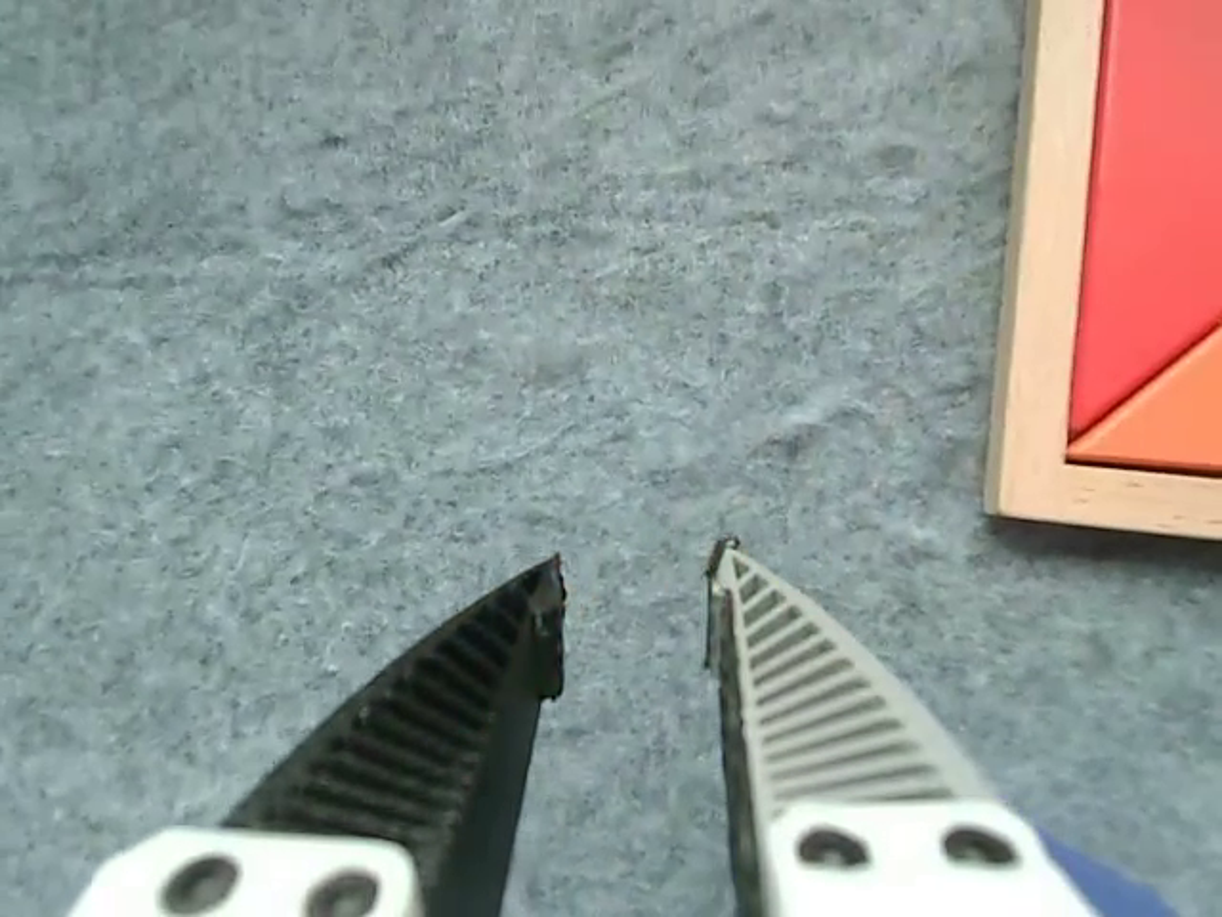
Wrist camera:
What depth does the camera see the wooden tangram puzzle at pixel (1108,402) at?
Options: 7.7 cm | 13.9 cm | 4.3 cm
13.9 cm
